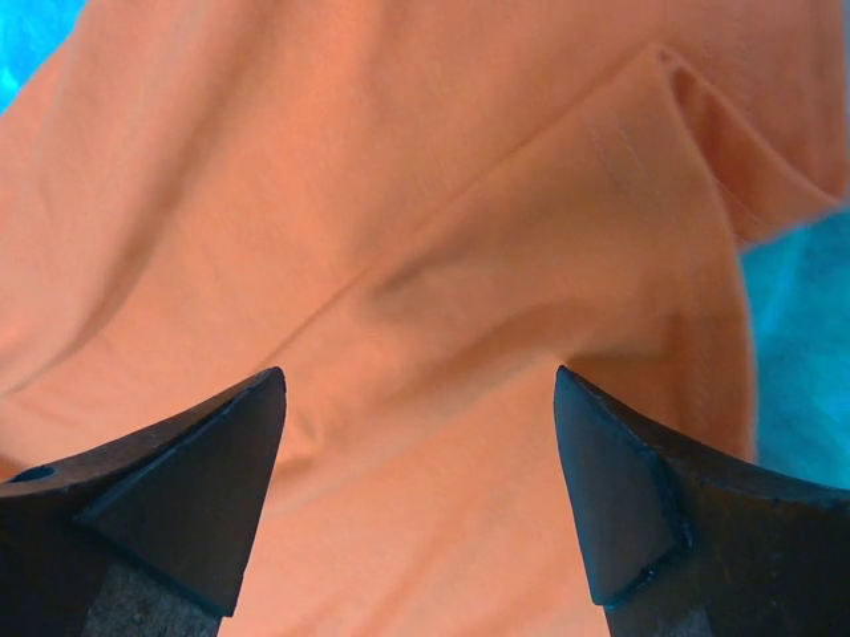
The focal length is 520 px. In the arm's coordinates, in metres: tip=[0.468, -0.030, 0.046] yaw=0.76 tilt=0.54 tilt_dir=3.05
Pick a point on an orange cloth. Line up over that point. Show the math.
Orange cloth: at (408, 205)
Going straight down, the gripper lands at: (450, 337)
Error right in the picture ≈ -0.013 m
Error up in the picture ≈ 0.043 m
Picture right, in the arm's axes = (cos(yaw), sin(yaw)) = (cos(0.76), sin(0.76)) = (0.725, 0.689)
Picture up, in the arm's axes = (-sin(yaw), cos(yaw)) = (-0.689, 0.725)
Move = error right × picture right + error up × picture up = -0.013 × (0.725, 0.689) + 0.043 × (-0.689, 0.725) = (-0.039, 0.022) m
Target = tip + move = (0.468, -0.030) + (-0.039, 0.022) = (0.429, -0.008) m
Length of the move = √((-0.039)² + 0.022²) = 0.045 m
Already lined up (within 0.02 m)? 0.045 ≥ 0.02, so no
